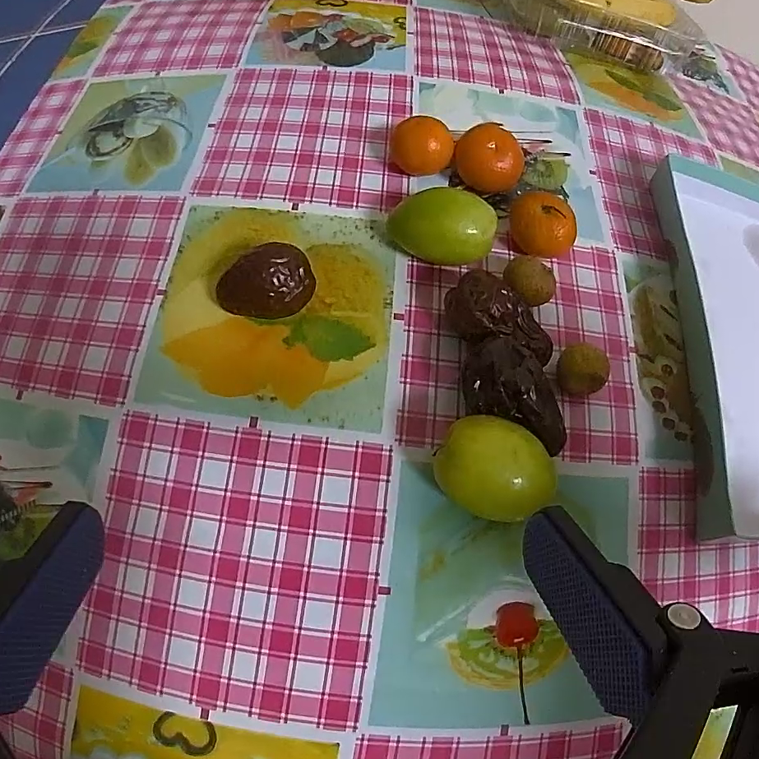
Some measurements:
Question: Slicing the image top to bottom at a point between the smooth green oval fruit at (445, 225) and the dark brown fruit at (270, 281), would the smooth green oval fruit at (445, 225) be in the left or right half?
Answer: Right.

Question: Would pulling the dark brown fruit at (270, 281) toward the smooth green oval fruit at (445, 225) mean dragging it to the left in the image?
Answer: No.

